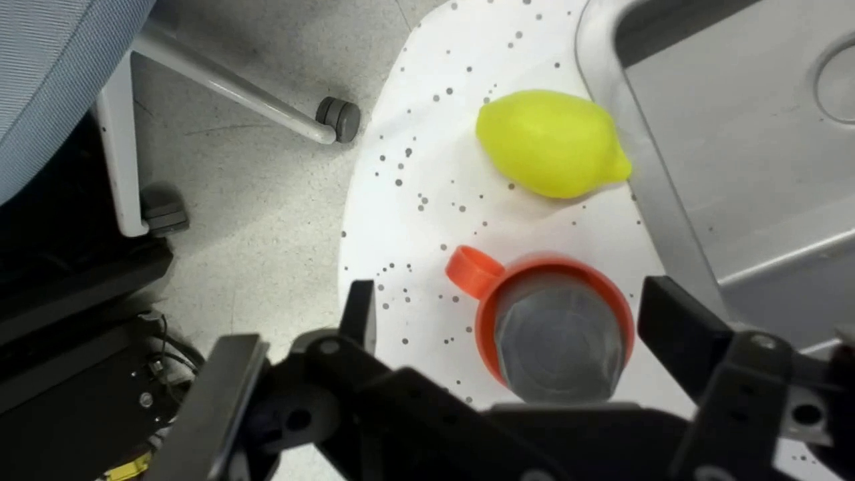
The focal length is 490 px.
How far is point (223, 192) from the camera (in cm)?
84.8
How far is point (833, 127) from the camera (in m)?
0.244
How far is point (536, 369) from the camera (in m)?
0.153
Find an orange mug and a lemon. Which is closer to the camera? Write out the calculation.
Orange mug: pixel (476, 272), depth ≈ 20.5 cm
Lemon: pixel (544, 131), depth ≈ 17.5 cm
Comparison: 17.5 < 20.5
Answer: lemon
